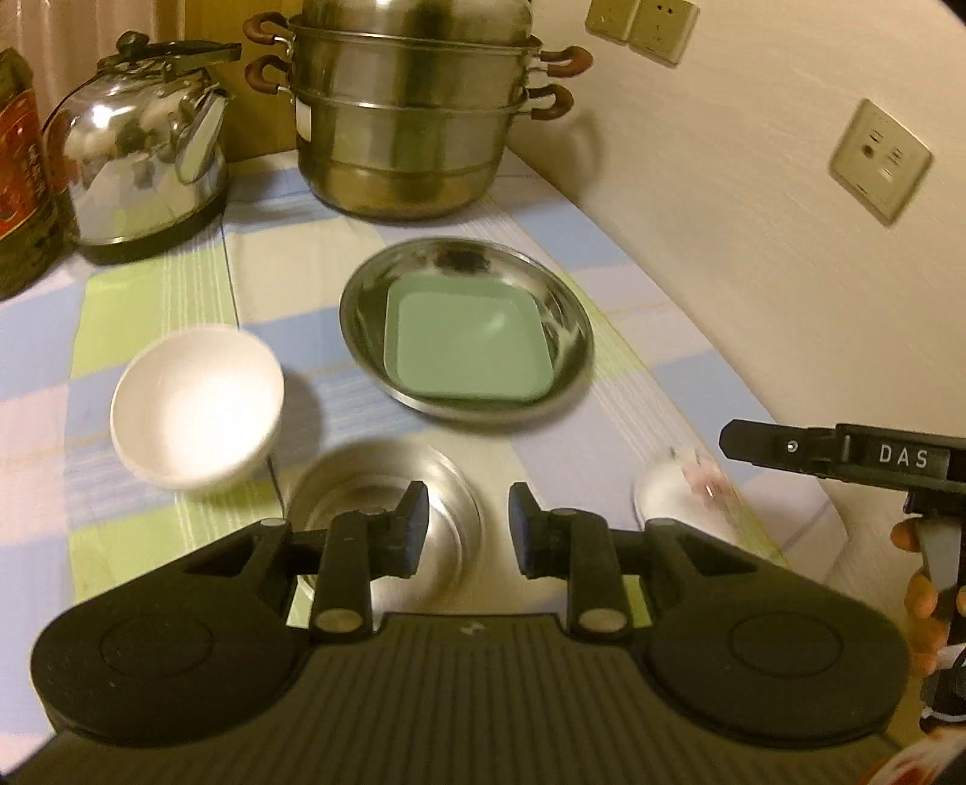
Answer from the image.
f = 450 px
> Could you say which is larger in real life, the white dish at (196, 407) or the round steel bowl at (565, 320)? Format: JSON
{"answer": "round steel bowl"}
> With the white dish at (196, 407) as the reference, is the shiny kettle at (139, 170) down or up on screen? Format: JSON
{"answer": "up"}
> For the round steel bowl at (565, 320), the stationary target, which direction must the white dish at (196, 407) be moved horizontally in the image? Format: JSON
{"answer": "right"}
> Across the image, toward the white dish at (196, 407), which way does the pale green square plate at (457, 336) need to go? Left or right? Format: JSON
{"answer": "left"}
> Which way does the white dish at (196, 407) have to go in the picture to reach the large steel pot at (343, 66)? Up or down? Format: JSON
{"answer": "up"}
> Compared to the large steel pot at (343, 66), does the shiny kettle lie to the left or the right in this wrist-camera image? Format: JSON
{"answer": "left"}
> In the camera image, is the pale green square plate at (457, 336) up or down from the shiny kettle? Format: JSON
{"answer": "down"}
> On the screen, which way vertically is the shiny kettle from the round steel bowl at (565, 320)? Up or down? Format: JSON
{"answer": "up"}
